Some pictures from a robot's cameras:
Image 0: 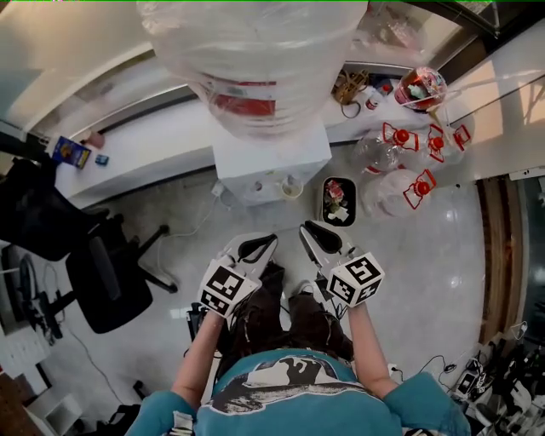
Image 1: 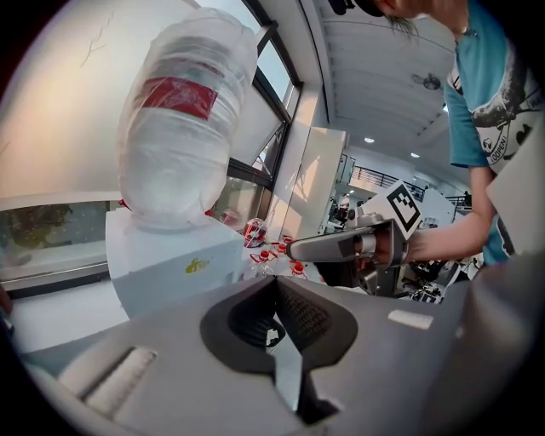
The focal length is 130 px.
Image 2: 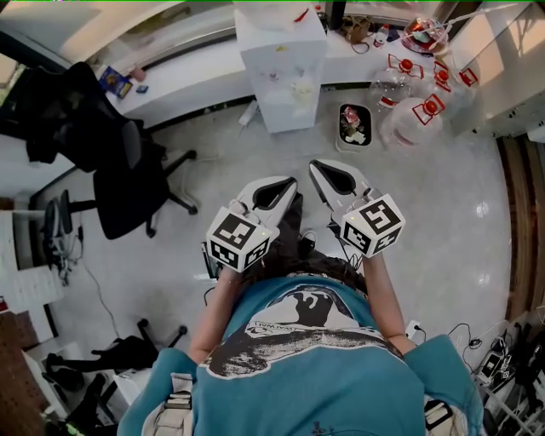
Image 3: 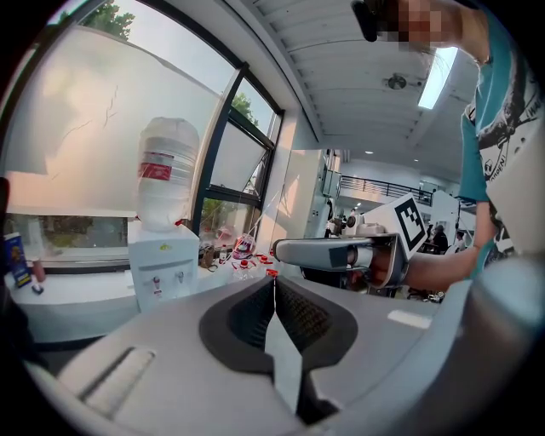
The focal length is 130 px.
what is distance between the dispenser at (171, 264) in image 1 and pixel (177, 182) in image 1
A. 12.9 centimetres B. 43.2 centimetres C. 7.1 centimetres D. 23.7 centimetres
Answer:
A
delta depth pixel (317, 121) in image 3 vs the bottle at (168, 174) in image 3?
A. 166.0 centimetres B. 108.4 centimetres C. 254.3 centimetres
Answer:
A
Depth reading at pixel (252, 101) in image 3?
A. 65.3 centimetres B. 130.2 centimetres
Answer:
B
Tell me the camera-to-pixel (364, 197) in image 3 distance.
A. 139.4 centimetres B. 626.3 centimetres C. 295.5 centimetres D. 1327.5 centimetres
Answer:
B
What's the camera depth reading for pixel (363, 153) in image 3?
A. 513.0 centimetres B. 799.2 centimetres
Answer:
A
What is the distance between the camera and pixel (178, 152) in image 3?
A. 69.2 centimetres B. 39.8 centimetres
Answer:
B
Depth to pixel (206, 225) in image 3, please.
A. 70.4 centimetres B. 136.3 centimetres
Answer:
B
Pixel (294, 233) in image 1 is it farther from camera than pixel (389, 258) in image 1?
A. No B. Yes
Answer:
B
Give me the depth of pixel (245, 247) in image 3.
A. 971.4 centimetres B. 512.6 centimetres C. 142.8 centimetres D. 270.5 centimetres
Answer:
C
